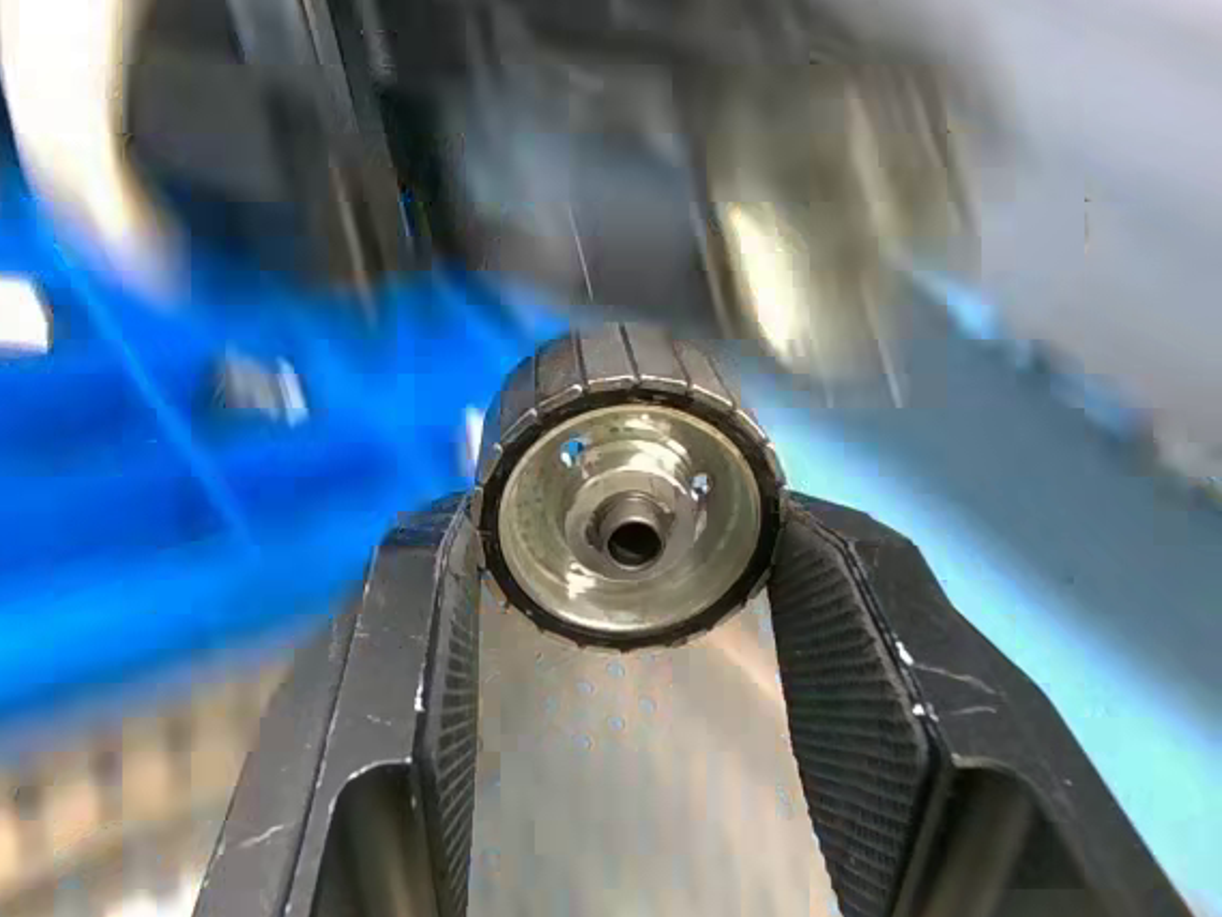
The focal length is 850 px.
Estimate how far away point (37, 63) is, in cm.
8.3
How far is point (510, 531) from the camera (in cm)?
9.4
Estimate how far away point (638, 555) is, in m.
0.093
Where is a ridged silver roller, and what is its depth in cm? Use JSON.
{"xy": [628, 507], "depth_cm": 9.0}
